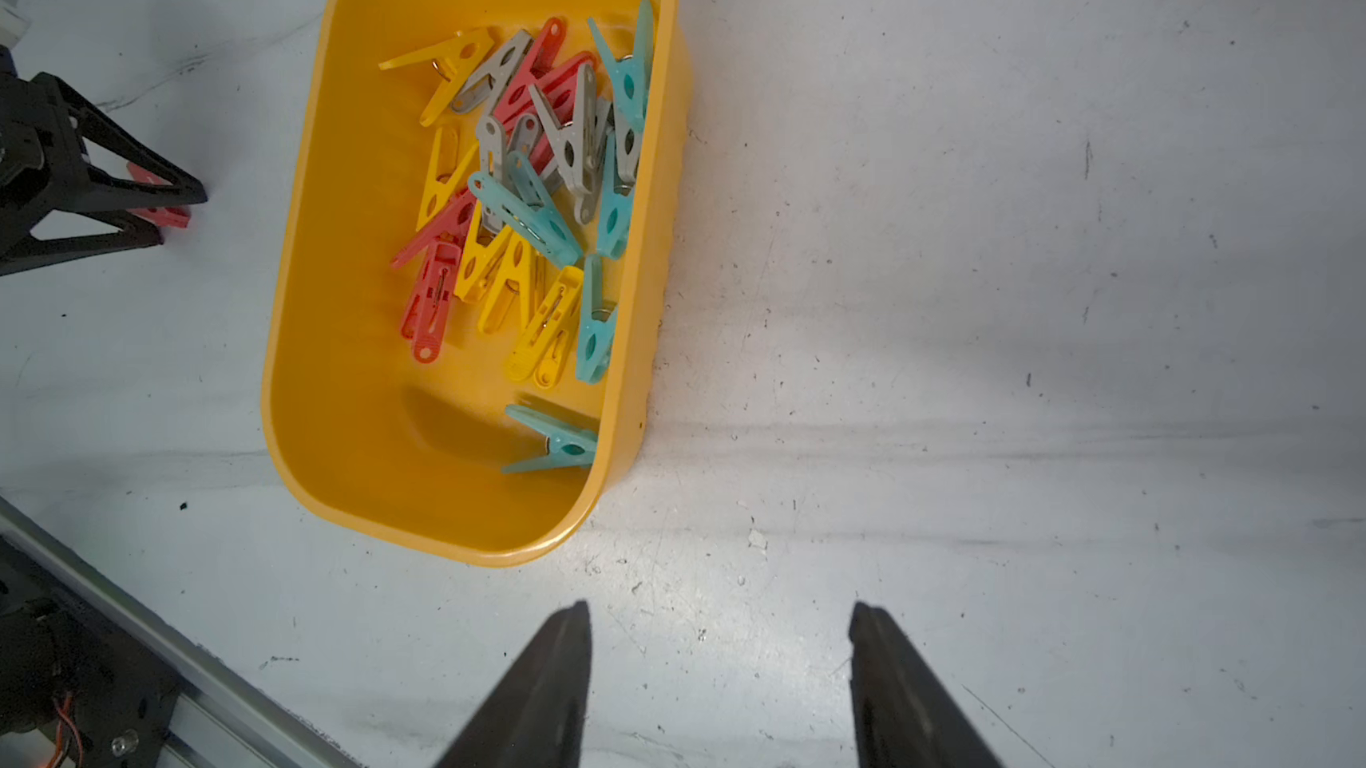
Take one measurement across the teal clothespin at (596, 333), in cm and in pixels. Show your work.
Actual span ≈ 5.8 cm
Opposite edges: (593, 383), (602, 256)
Span in the image = √((602 − 593)² + (383 − 256)²) = 127 px
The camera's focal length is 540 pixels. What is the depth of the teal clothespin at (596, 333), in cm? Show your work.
Depth = focal length × actual span / span in the image = 540 × 5.8 / 127 = 24.7 cm
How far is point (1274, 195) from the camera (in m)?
0.201
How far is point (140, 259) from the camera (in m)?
0.350
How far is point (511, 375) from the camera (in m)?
0.242
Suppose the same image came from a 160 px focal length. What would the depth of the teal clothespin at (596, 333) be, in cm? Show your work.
Depth = focal length × actual span / span in the image = 160 × 5.8 / 127 = 7.3 cm
